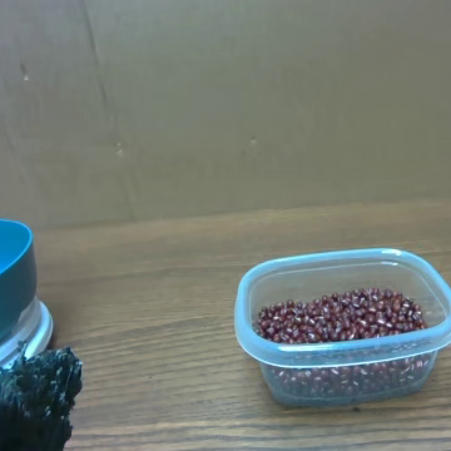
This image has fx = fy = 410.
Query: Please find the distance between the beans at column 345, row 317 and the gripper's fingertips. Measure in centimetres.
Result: 24.1 cm
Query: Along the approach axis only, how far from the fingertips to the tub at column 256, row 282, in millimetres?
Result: 211 mm
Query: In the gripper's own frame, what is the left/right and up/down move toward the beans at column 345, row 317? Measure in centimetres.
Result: 5.2 cm to the right, 13.3 cm down
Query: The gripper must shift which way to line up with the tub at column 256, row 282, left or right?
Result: Left
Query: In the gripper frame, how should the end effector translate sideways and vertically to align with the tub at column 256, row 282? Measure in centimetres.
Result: 1.9 cm to the left, 11.1 cm down
